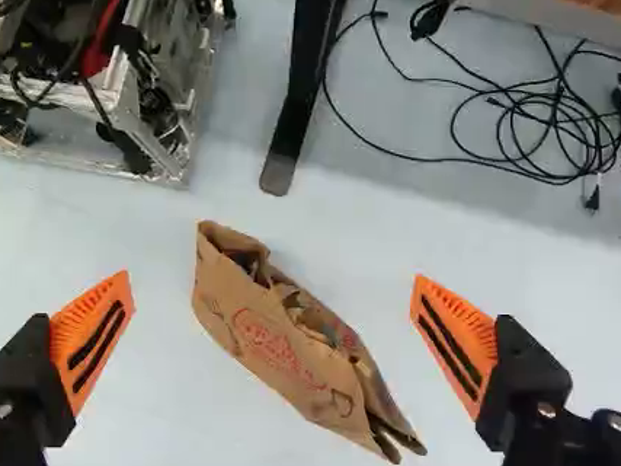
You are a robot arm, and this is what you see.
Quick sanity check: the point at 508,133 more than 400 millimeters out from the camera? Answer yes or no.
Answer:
Yes.
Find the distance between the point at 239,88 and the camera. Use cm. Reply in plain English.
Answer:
In camera coordinates, the point at 239,88 has a depth of 81.1 centimeters.
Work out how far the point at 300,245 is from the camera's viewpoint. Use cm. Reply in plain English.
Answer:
The estimated depth of the point at 300,245 from the camera is 78.1 centimeters.
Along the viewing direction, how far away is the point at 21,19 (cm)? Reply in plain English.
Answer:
The distance from the camera to the point at 21,19 is 35.1 centimeters.
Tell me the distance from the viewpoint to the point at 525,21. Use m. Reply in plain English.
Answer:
The distance from the camera to the point at 525,21 is 0.922 meters.
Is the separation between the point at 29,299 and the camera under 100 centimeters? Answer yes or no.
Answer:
Yes.
